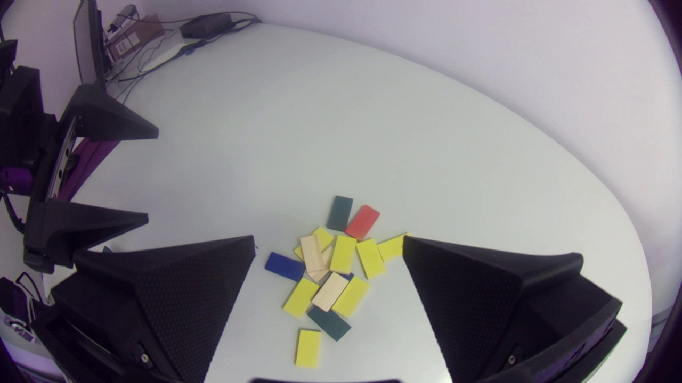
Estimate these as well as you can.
How far is the pale bricks near (312, 254) from me, looking through this camera? Answer: 10 inches
Range to the spot at (186, 87)? Answer: 19 inches
Checking: how far is the spot at (204, 82) from my camera right now? Answer: 19 inches
What's the camera's distance to the spot at (534, 106)? Answer: 14 inches
